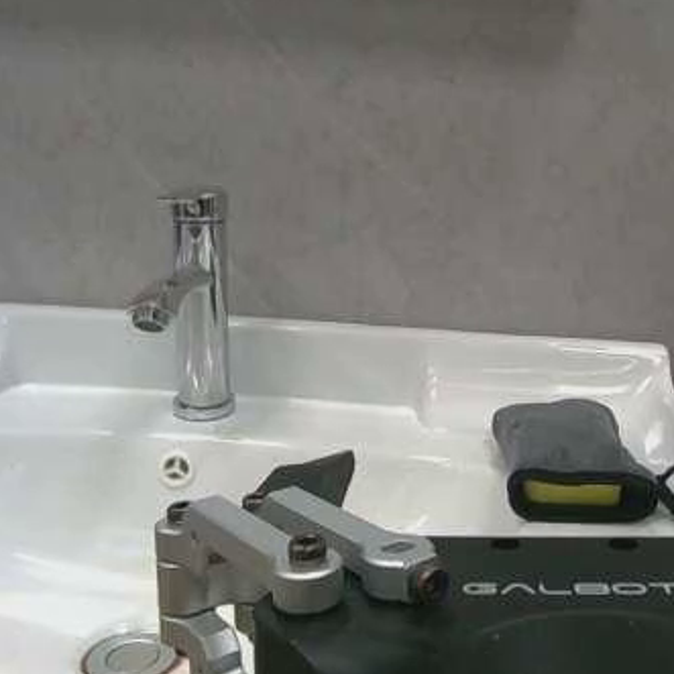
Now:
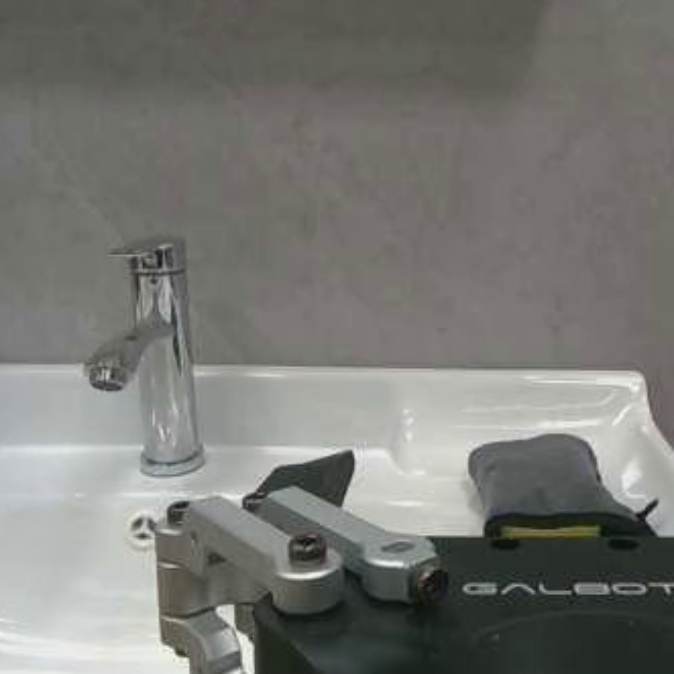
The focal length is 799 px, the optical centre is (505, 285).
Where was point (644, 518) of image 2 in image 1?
[664, 481]
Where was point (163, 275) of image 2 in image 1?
[205, 224]
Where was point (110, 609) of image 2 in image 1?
[142, 542]
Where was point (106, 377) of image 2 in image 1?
[149, 317]
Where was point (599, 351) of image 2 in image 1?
[624, 322]
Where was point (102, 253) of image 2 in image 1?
[146, 200]
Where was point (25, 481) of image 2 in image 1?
[63, 418]
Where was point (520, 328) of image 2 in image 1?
[547, 296]
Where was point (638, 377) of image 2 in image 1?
[661, 350]
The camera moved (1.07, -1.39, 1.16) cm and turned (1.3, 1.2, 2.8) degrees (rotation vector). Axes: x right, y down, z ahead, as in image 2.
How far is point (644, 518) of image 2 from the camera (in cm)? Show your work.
Same point in image 1: (664, 481)
Lens distortion: small
With the camera's turn undone = (664, 481) rotated by (-1.3, -1.2, -2.8) degrees = (657, 492)
Shift in y = 492 - 518 = -26 px
Pixels from centre = 492 - 285 = 207 px
Depth = (focal length * move down - pixels from centre * move ahead) / shift = (799 * (-1.39) - 207 * 1.16) / (-26) = (-1110.61 - 240.12) / (-26) = -1350.73 / (-26) = 52.0 cm
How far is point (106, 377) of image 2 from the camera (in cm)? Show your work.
Same point in image 1: (149, 317)
Lens distortion: small
With the camera's turn undone = (149, 317) rotated by (-1.3, -1.2, -2.8) degrees = (131, 354)
Shift in x = 131 - 106 = 25 px
Pixels from centre = 131 - 505 = -374 px
Depth = (focal length * move right - pixels from centre * move ahead) / shift = (799 * 1.07 - (-374) * 1.16) / 25 = (854.93 - (-433.84)) / 25 = 1288.77 / 25 = 51.6 cm
